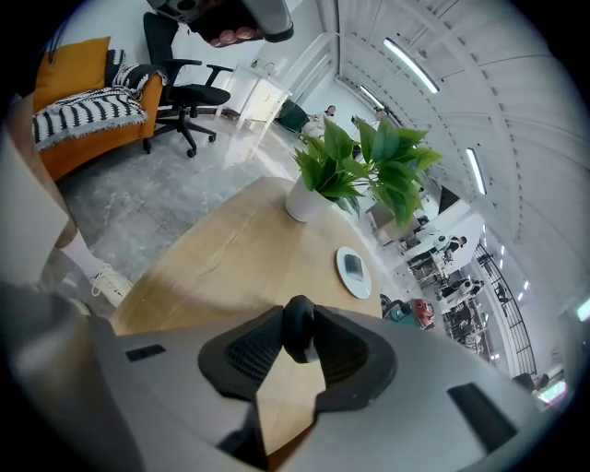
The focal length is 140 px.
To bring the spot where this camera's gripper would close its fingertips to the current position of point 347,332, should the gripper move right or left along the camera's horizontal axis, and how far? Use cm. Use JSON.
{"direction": "right", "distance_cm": 3.5}

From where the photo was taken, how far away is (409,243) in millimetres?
3810

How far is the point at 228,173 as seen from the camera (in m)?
0.970

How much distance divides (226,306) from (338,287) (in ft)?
0.785

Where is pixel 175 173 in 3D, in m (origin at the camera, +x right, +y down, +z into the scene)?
(-0.776, -0.405, 0.675)

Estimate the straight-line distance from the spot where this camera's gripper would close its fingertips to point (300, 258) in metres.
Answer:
0.178

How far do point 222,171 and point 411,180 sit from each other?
1.163 meters

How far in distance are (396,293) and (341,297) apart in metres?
2.023

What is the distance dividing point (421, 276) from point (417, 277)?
133 millimetres

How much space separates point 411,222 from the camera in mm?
1917

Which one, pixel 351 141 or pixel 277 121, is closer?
pixel 351 141

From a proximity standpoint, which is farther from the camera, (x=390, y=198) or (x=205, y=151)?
(x=205, y=151)

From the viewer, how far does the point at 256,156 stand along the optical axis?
4.563 feet

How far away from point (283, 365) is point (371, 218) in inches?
120.88

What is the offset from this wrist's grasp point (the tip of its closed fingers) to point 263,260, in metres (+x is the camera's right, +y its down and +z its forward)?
(-0.050, -0.013, 0.123)

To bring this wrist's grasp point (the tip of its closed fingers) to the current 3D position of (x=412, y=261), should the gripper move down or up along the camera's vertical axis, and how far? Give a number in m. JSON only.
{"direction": "down", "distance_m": 0.632}

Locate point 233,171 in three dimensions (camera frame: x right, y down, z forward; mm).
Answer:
(-517, -532, 1017)

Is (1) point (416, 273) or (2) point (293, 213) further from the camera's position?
(1) point (416, 273)

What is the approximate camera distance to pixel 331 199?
0.288m

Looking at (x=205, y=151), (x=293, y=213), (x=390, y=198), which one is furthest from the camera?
(x=205, y=151)

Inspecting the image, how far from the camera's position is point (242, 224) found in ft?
0.797

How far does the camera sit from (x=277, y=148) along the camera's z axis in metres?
1.881

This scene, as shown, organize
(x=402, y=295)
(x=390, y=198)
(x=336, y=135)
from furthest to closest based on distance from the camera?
(x=402, y=295) → (x=390, y=198) → (x=336, y=135)

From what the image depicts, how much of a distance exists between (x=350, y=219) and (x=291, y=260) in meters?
1.926

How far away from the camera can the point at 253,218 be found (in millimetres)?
265

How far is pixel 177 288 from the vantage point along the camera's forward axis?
0.131 metres

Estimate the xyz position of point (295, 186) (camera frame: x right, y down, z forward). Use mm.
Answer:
(-4, -114, 303)
